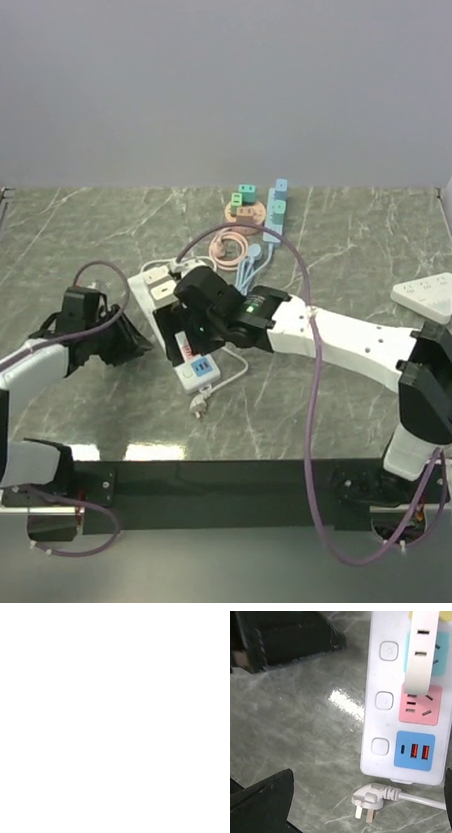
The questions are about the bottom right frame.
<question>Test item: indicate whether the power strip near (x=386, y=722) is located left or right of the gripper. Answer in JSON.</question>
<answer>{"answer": "right"}</answer>
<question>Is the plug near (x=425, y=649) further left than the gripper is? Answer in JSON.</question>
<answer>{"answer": false}</answer>
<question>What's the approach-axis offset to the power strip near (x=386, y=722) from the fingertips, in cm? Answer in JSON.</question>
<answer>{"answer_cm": 8.5}</answer>
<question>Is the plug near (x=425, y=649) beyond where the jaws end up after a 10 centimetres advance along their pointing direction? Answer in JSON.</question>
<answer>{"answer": false}</answer>
